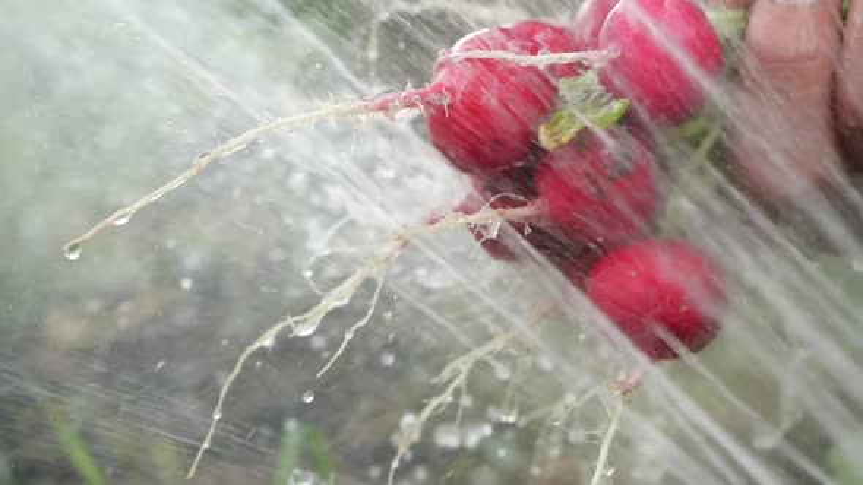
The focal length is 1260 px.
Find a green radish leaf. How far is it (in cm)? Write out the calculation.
Position in the image: (581, 110)
Edge pixels: (540, 139), (607, 92)
Apparent size = √((607 - 540)² + (139 - 92)²) = 82 px
Real size ≈ 1.8 cm
Distance = focal length · real size / apparent size = 1260 · 1.8 / 82 = 27.7 cm
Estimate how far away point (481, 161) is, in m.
0.289
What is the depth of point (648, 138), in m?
0.286
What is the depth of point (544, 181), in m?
0.290
